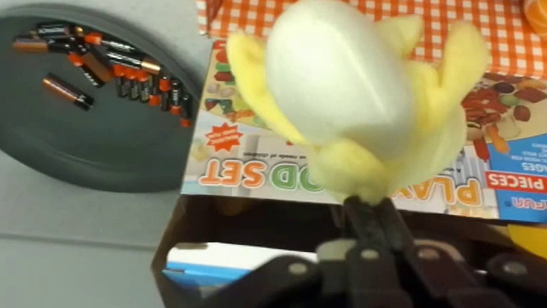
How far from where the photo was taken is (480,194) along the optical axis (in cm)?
36.1

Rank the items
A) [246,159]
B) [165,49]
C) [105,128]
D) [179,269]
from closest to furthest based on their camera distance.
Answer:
[179,269], [246,159], [165,49], [105,128]

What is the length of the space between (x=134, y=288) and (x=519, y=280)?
48.7cm

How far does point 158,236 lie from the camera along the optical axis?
576 millimetres

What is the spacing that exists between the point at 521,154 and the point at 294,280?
1.058 feet

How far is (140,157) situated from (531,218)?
38.7 cm

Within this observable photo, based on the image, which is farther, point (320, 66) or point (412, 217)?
point (412, 217)

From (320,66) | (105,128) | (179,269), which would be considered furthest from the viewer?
(105,128)

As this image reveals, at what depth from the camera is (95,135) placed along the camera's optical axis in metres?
0.55

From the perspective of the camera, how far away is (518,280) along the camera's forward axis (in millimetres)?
116

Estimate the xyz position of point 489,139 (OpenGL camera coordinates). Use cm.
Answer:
(16.1, 1.0, -39.0)

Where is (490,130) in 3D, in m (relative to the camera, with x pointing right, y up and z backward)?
(0.164, 0.018, -0.395)

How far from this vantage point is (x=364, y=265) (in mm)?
122

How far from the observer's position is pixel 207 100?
1.362 ft

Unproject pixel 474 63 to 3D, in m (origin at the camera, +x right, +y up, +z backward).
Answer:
(0.063, 0.028, -0.164)

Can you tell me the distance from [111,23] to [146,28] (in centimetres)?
3.1

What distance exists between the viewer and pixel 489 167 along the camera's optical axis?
37.5 cm

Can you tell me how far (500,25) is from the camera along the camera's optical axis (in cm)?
34.0

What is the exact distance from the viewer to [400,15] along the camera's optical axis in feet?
1.10

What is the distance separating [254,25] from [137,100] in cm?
22.3

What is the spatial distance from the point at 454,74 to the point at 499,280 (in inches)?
2.72

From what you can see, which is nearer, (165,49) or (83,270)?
(165,49)

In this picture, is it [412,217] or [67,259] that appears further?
[67,259]
